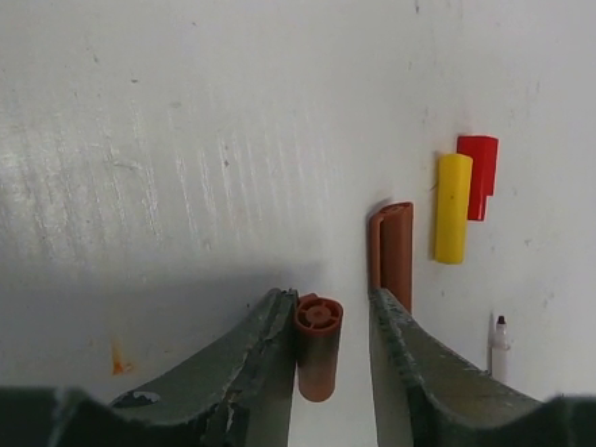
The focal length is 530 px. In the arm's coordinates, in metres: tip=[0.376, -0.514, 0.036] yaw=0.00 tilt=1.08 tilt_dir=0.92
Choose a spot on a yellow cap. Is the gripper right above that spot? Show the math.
Yellow cap: at (454, 168)
Where the gripper would land: (299, 292)
Offset right in the picture ≈ 0.069 m
Offset up in the picture ≈ 0.038 m
Picture right, in the arm's axes = (cos(yaw), sin(yaw)) = (cos(0.00), sin(0.00)) = (1.000, 0.000)
Picture up, in the arm's axes = (-sin(yaw), cos(yaw)) = (0.000, 1.000)
Move = offset right · picture right + offset up · picture up = 0.069 · (1.000, 0.000) + 0.038 · (0.000, 1.000) = (0.069, 0.038) m
New position = tip + move = (0.376, -0.514) + (0.069, 0.038) = (0.445, -0.476) m
Distance to move = √(0.069² + 0.038²) = 0.079 m
Lined up (within 0.02 m)? 0.079 ≥ 0.02, so no
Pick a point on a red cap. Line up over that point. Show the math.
Red cap: at (481, 147)
Where the gripper would land: (299, 292)
Offset right in the picture ≈ 0.084 m
Offset up in the picture ≈ 0.046 m
Picture right, in the arm's axes = (cos(yaw), sin(yaw)) = (cos(0.00), sin(0.00)) = (1.000, 0.000)
Picture up, in the arm's axes = (-sin(yaw), cos(yaw)) = (0.000, 1.000)
Move = offset right · picture right + offset up · picture up = 0.084 · (1.000, 0.000) + 0.046 · (0.000, 1.000) = (0.084, 0.046) m
New position = tip + move = (0.376, -0.514) + (0.084, 0.046) = (0.460, -0.468) m
Distance to move = √(0.084² + 0.046²) = 0.096 m
Lined up before moving (within 0.02 m)? 0.096 ≥ 0.02, so no
